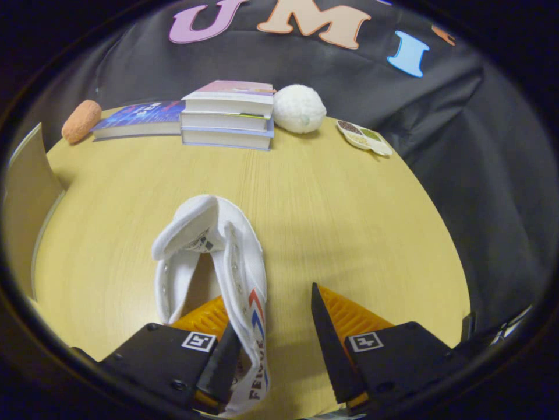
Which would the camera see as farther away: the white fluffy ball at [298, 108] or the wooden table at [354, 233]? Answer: white fluffy ball
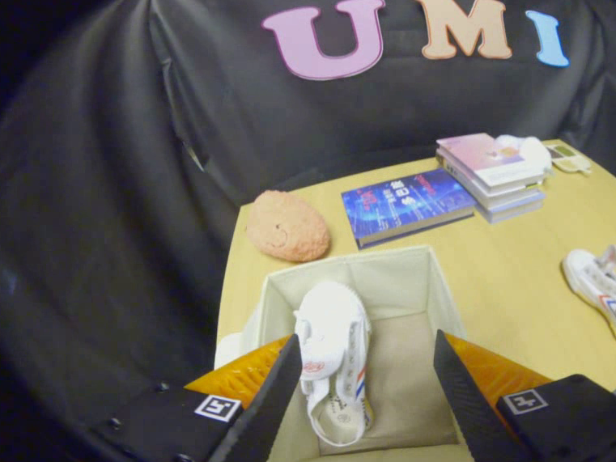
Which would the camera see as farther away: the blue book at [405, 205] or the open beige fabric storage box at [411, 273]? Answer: blue book
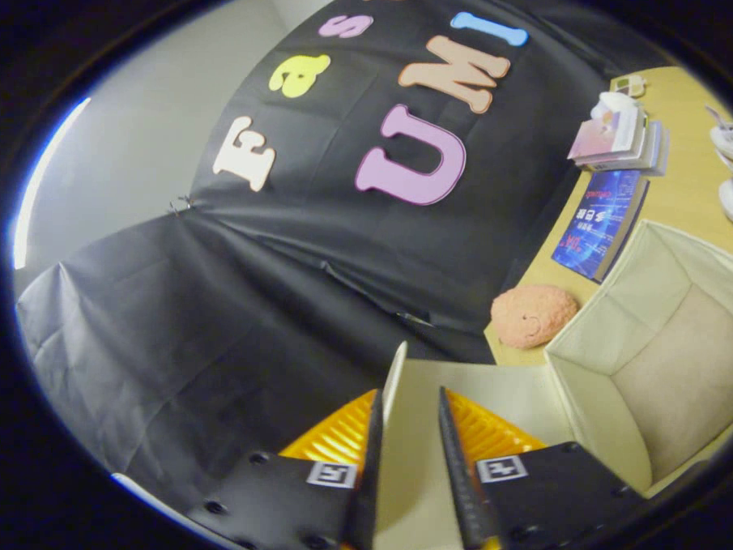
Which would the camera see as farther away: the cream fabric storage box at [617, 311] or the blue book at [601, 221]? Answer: blue book
